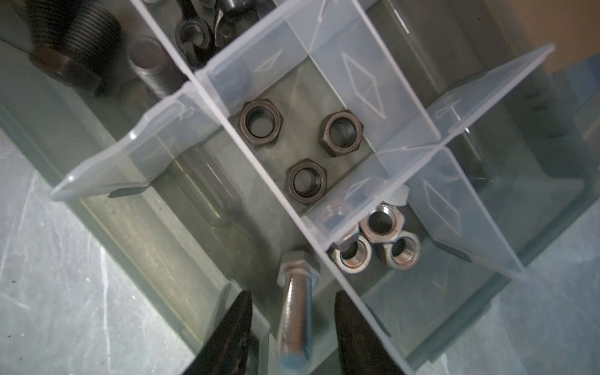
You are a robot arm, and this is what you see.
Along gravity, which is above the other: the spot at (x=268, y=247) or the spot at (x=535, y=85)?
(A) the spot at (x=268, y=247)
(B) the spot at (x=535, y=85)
(B)
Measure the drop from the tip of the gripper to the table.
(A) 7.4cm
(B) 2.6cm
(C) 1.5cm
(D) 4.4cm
(D)
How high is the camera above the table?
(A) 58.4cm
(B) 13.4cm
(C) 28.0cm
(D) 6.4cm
(B)
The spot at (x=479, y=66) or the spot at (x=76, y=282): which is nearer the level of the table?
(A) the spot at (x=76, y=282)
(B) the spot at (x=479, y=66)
(A)
